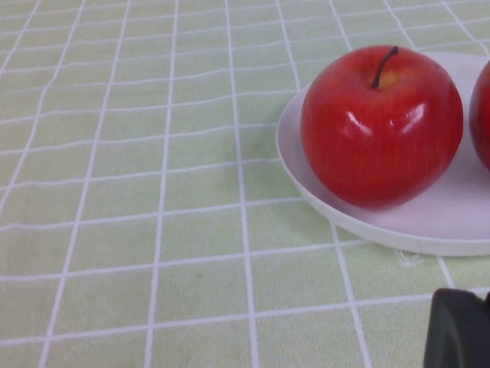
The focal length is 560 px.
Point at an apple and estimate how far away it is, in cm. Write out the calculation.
Position in the image: (381, 126)
Edge pixels: (312, 169), (450, 78)
Size in pixels = √((450 - 312)² + (169 - 78)²) = 165 px
Actual size ≈ 8.1 cm
Distance from the camera = focal length · actual size / size in pixels = 560 · 8.1 / 165 = 27.5 cm
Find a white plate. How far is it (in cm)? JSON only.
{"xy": [470, 213], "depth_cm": 30.3}
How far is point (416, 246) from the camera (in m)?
0.28
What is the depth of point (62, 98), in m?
0.44
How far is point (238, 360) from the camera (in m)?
0.25
